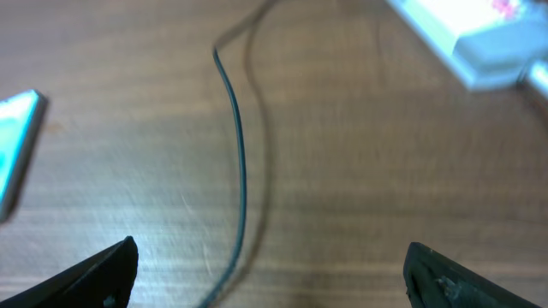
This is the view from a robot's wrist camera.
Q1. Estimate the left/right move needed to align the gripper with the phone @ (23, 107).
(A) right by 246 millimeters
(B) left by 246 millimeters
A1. B

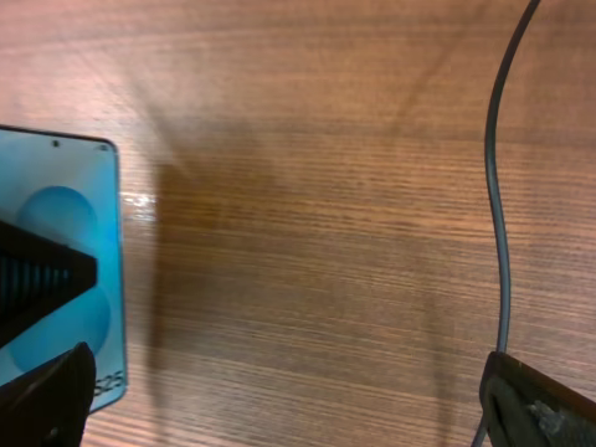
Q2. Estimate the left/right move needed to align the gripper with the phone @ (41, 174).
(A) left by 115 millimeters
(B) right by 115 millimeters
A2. A

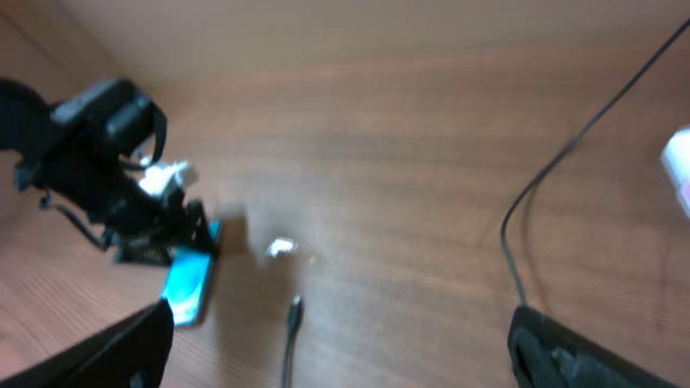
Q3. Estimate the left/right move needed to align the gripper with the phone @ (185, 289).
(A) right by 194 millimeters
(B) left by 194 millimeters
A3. B

